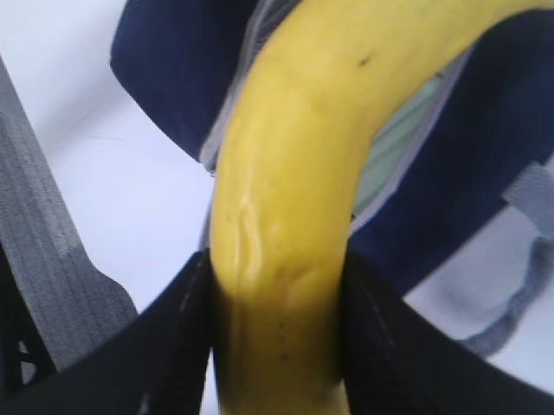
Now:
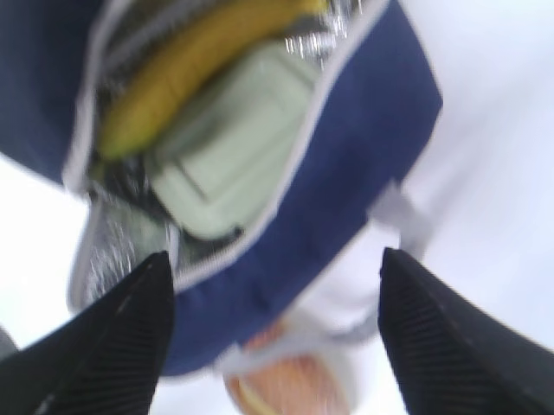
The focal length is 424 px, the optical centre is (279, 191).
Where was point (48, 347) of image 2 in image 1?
on the gripper
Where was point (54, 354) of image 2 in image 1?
on the gripper
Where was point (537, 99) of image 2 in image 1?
out of view
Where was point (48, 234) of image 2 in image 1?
[162, 204]
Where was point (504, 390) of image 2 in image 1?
on the gripper
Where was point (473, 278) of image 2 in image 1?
out of view
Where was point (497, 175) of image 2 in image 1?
out of view
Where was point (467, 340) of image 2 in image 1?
on the gripper
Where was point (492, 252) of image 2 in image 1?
out of view
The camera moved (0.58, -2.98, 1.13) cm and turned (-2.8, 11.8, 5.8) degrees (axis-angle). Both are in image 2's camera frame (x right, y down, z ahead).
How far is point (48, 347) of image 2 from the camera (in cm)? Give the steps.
In image 1: it moves with the camera, so can't triangulate
Depth by eye ≈ 7.4 cm
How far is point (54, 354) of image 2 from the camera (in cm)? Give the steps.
In image 1: it moves with the camera, so can't triangulate
Depth by eye ≈ 7.2 cm
